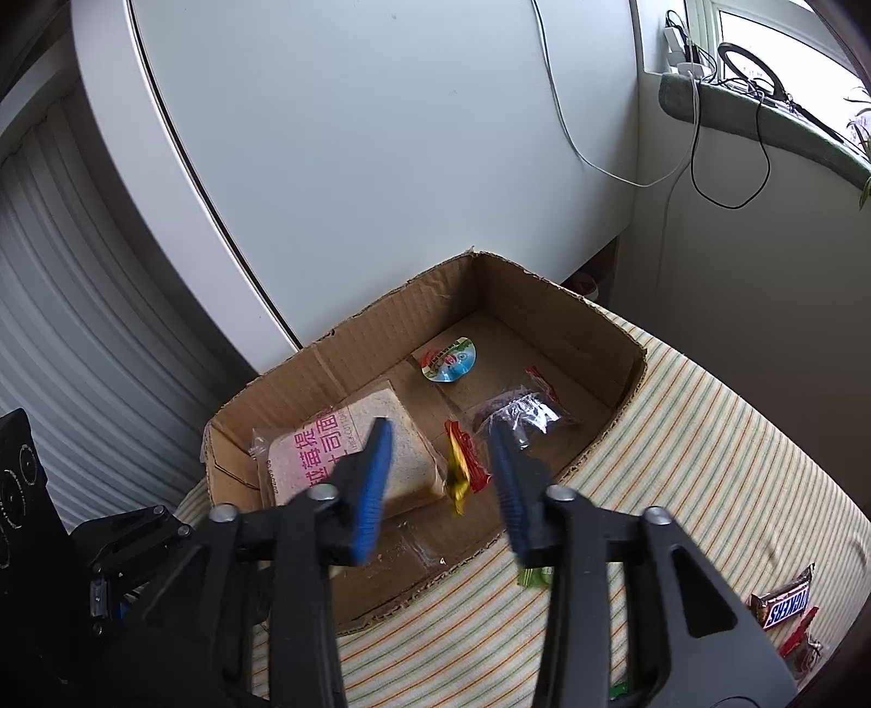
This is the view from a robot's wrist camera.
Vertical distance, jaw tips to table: 0.092 m.
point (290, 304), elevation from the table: 0.074 m.
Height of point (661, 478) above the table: 0.000 m.
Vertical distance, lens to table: 0.211 m.
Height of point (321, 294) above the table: 0.065 m.
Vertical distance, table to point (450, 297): 0.028 m.
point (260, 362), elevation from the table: 0.053 m.
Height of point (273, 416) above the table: 0.028 m.
